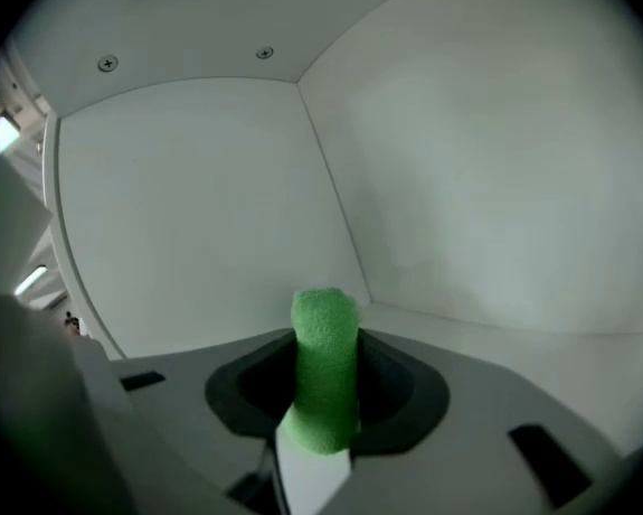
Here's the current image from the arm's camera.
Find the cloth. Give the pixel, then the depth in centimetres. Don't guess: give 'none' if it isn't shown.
324,357, 8.8 cm
